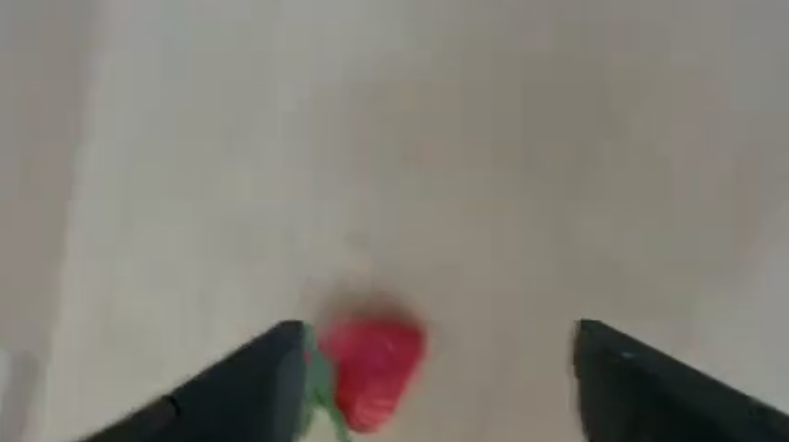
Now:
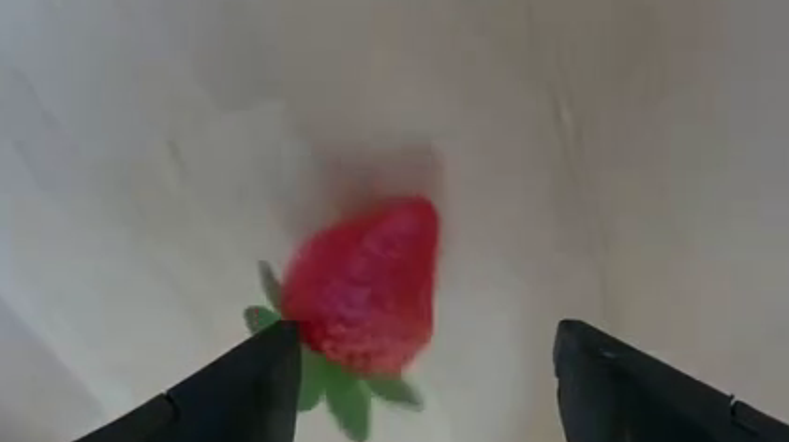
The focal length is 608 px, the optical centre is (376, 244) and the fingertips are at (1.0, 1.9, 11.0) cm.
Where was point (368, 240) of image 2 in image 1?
[369, 338]
